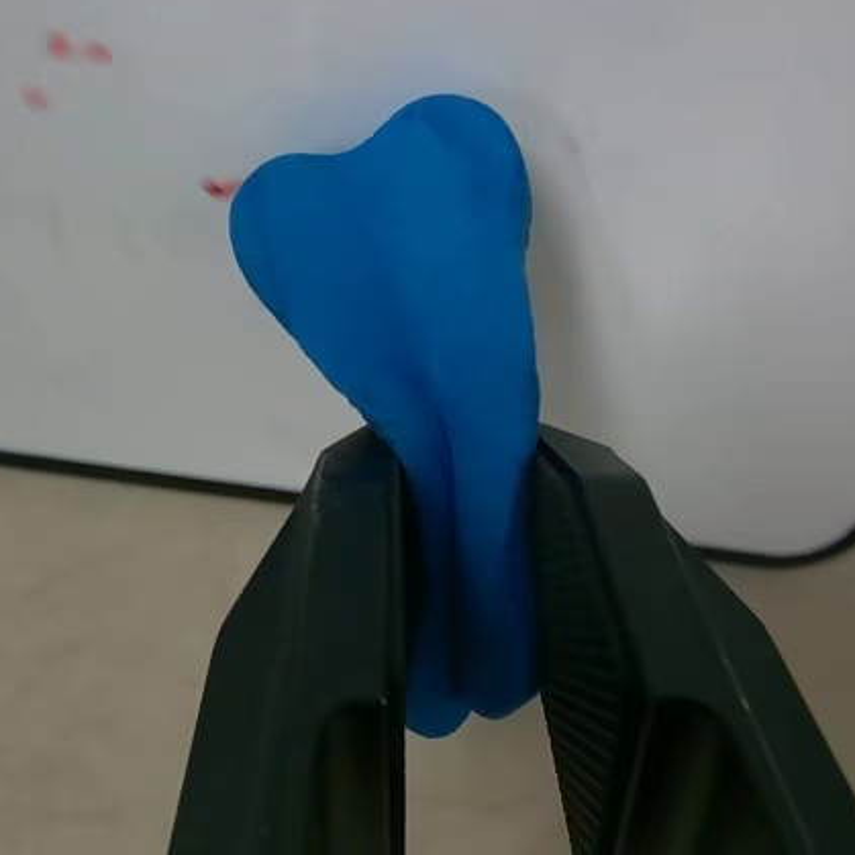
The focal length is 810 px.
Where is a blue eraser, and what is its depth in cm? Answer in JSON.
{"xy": [384, 247], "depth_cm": 9.0}
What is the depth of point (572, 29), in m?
0.09
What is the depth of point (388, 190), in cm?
9.0
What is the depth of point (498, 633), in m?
0.08
